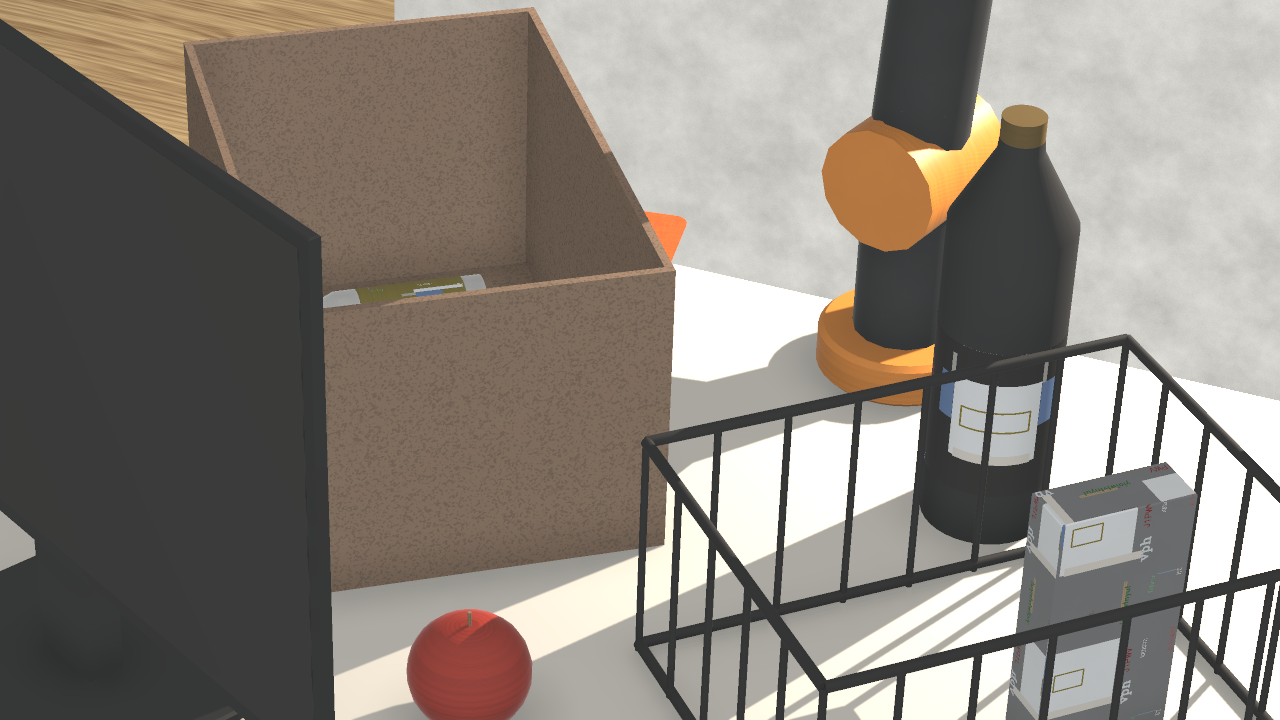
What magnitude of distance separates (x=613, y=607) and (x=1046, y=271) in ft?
1.186

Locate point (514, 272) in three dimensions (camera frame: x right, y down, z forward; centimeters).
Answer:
(-9.7, -6.7, 248.7)

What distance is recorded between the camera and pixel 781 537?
210.2 cm

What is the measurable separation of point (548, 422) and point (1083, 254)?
81.7 centimetres

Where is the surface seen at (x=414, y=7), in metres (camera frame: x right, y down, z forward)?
(-0.204, -0.318, 2.917)

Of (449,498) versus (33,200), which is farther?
(449,498)

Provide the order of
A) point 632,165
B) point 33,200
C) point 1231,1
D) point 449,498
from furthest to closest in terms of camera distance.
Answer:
point 632,165, point 1231,1, point 449,498, point 33,200

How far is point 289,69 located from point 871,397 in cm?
54.9

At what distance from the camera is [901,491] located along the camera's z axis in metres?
2.264

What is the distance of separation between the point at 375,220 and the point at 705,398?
0.968 ft

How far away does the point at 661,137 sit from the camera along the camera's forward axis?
9.486ft

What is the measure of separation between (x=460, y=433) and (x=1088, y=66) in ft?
2.705

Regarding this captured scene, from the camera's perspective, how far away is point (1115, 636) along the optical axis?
1985 millimetres

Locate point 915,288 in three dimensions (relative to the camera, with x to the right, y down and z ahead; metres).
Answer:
(0.198, -0.051, 2.324)

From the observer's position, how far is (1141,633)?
1.993 meters

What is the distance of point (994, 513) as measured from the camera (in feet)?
7.220

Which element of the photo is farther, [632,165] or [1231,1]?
[632,165]

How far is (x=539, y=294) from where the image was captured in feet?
6.771

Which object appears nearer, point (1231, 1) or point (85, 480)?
point (85, 480)

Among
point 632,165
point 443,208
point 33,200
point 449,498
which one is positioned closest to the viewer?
point 33,200

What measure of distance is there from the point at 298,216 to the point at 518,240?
0.577ft

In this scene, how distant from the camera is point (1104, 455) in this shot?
7.575 feet

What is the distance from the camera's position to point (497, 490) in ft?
7.020
